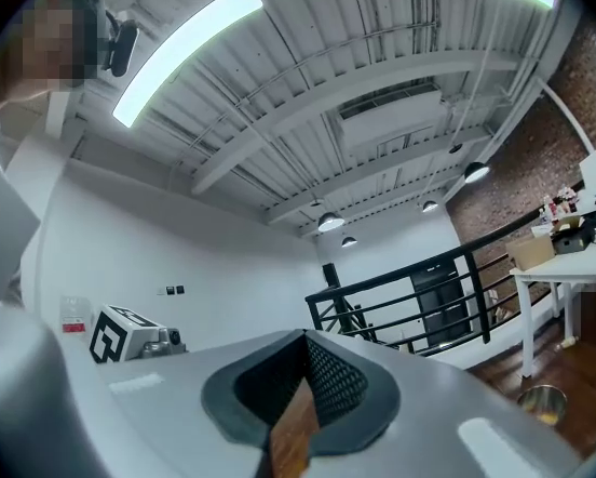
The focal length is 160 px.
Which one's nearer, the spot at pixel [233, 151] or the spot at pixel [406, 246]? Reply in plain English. The spot at pixel [233, 151] is in front.
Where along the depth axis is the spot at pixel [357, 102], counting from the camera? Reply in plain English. I'd estimate 1.69 meters.
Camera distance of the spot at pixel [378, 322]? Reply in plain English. Its depth is about 5.08 meters.
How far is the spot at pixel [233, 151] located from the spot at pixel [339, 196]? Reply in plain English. About 3.03 meters, straight-line.
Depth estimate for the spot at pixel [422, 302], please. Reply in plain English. The depth is 5.08 meters.
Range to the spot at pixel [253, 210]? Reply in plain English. 3.46 meters, roughly.
